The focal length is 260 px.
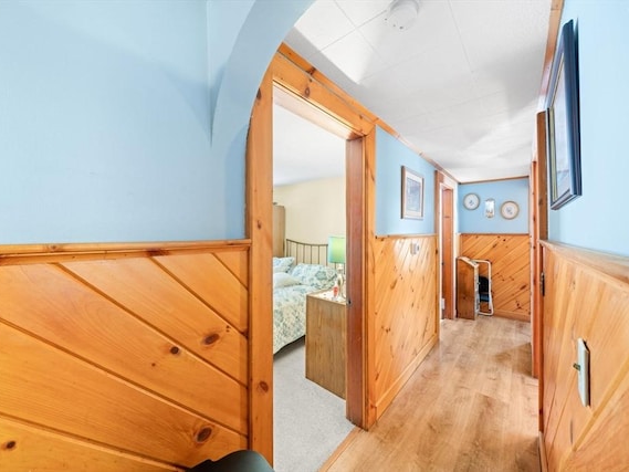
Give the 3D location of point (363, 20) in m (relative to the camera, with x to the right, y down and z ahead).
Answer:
(0.20, -0.89, 1.07)

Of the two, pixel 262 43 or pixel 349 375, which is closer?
pixel 262 43

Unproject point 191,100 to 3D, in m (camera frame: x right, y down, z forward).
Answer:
(-0.43, -0.48, 0.92)

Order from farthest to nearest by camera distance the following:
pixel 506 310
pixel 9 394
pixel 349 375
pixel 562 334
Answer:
pixel 506 310 > pixel 349 375 > pixel 562 334 > pixel 9 394

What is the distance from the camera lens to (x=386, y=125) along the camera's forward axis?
2.11 metres

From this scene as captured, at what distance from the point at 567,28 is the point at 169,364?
1.70m

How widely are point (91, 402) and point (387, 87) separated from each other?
1.92 meters

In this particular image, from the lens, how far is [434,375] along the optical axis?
100 inches

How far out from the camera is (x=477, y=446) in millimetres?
1694

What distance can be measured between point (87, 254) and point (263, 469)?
2.67 ft

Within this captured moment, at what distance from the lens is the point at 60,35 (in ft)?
2.20

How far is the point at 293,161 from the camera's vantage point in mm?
3459

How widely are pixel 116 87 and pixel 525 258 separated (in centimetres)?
512

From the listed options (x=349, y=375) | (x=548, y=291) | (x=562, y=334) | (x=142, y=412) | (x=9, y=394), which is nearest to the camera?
(x=9, y=394)

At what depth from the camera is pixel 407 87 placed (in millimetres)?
1581

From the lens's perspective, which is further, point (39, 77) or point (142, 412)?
point (142, 412)

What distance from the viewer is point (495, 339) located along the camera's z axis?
10.8 ft

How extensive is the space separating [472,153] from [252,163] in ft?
9.02

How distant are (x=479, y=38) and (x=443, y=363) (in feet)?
9.37

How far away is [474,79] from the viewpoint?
1488 mm

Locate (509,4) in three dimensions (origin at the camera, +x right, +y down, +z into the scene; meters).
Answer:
(0.76, -0.91, 1.00)

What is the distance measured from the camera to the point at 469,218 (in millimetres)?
4589

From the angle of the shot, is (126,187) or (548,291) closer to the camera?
(126,187)
